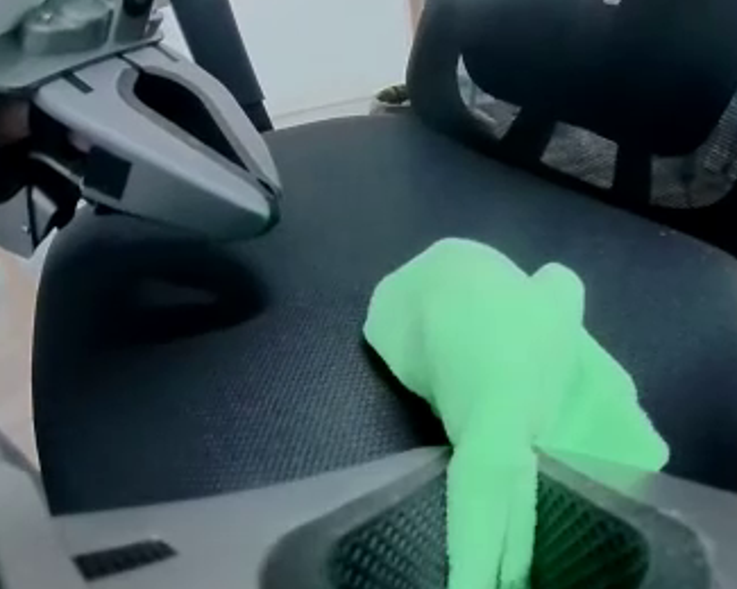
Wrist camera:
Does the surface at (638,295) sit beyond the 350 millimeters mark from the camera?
No.

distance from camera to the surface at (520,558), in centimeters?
8.6

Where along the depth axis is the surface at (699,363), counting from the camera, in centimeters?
10.5

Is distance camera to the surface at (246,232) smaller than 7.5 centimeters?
No.

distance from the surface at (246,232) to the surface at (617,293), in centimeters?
18.9

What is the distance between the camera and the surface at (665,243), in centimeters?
18.1

